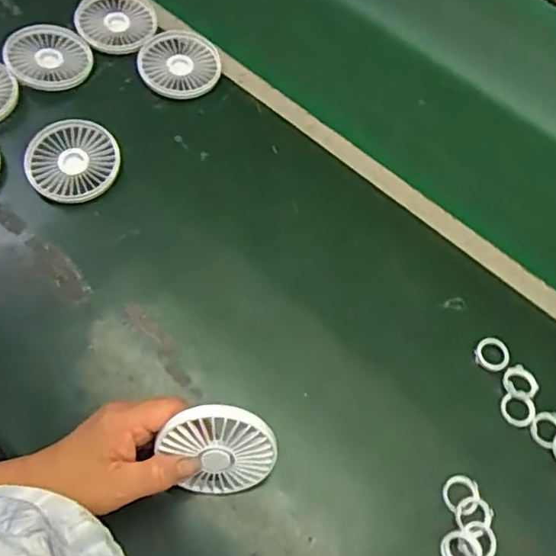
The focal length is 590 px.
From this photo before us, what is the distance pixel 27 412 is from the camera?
0.482 metres

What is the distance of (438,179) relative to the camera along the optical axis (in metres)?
0.654

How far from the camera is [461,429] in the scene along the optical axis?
1.630ft

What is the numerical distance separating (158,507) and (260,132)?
38.0cm

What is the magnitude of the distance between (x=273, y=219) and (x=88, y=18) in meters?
0.325

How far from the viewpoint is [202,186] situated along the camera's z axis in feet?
1.963

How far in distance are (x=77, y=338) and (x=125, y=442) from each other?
13.3 centimetres

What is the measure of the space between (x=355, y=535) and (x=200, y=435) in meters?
0.150

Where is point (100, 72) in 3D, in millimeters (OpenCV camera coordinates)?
(-196, -227, 651)

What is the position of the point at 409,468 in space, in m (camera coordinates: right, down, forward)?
(0.107, 0.155, 0.482)

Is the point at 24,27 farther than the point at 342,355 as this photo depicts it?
Yes

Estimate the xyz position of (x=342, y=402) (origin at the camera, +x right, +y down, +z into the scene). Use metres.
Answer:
(0.055, 0.106, 0.507)

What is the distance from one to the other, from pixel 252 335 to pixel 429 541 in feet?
0.720

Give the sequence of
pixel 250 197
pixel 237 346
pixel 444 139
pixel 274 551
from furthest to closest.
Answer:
pixel 444 139 > pixel 250 197 > pixel 237 346 > pixel 274 551

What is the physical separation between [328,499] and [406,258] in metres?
0.237

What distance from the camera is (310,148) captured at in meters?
0.622

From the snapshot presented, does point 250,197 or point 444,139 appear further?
point 444,139

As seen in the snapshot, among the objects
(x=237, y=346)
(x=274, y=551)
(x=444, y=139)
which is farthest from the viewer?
(x=444, y=139)

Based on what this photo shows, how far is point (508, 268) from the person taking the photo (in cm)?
58.0

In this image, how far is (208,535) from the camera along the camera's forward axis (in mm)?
452

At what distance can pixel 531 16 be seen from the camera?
0.743 metres

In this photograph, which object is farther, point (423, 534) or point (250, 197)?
point (250, 197)

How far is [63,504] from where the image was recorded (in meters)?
0.386
